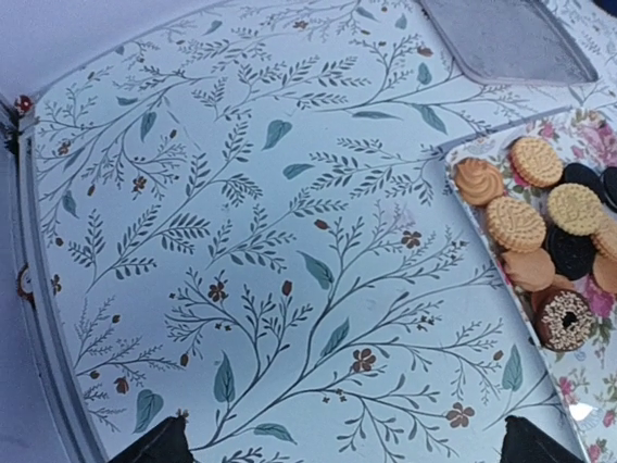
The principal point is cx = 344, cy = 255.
### Hey, could you tell me where the cookies sits relative to the gripper camera? Give me x, y, z in centimetres, with the axes defined as x right, y down, z forward.
(16.9, -1.7, 24.9)

